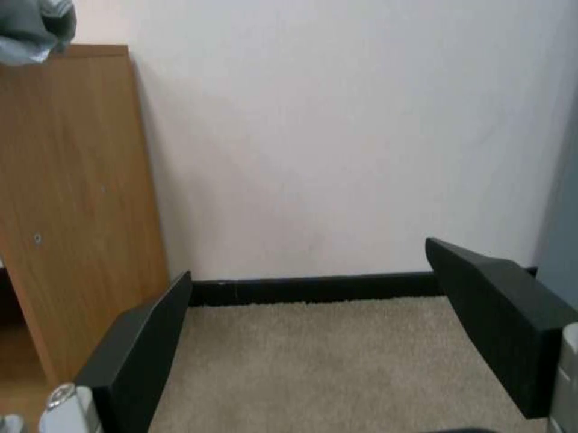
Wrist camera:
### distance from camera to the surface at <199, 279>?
68.0 centimeters.

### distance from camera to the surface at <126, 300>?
50.0 centimeters.

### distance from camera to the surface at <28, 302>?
31.8 centimeters.

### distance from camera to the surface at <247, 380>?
54.6 centimeters.

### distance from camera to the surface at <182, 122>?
56.9 centimeters.

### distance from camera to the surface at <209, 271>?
67.2 centimeters.

